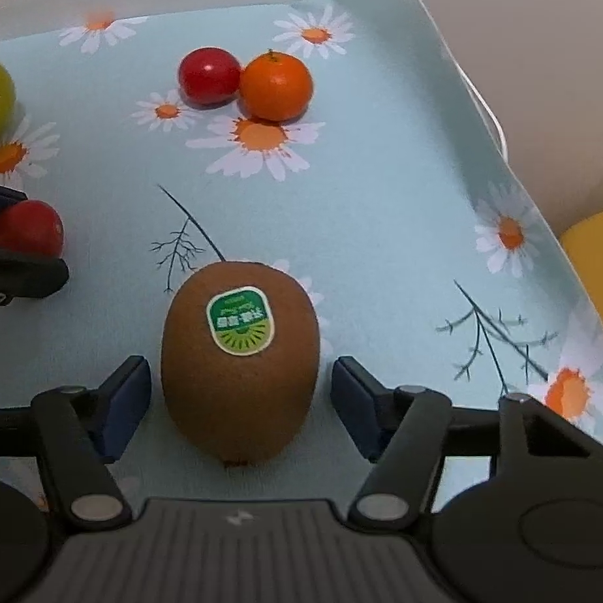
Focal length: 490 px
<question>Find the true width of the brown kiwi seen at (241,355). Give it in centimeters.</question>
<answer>4.1 cm</answer>
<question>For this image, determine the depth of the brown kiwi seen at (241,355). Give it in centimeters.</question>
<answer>11.8 cm</answer>
